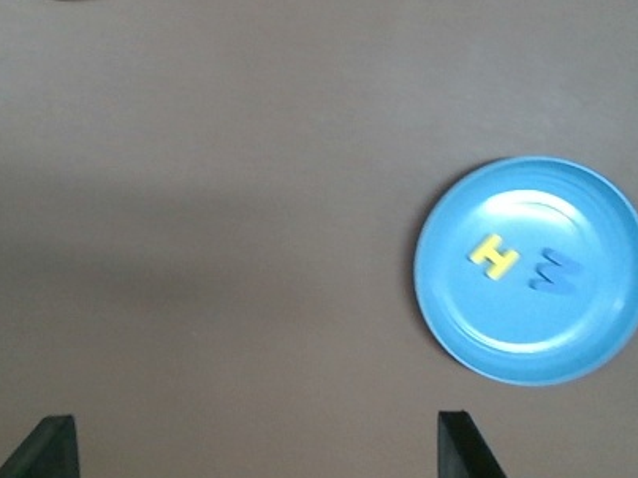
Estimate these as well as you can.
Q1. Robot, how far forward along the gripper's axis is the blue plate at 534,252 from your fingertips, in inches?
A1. 14.5

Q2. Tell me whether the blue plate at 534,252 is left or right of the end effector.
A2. right

